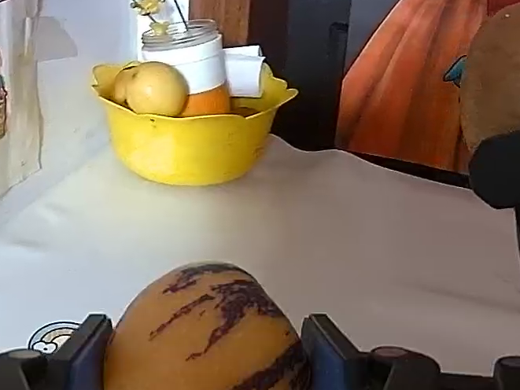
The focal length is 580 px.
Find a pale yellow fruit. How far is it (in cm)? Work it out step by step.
Position in the image: (154, 90)
Edge pixels: (125, 85), (188, 92)
Size in pixels = sqrt((188 - 125)^2 + (92 - 85)^2) = 63 px
Actual size: about 6.0 cm
Depth = focal length * actual size / size in pixels = 580 * 6.0 / 63 = 55.2 cm
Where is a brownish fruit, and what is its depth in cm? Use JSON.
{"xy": [207, 370], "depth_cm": 12.2}
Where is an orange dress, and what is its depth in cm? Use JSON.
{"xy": [399, 104], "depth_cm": 88.2}
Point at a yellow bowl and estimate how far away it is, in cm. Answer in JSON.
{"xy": [167, 150], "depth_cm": 57.1}
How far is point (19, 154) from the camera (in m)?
0.541
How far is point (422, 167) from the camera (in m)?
0.912
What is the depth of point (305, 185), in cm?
63.6
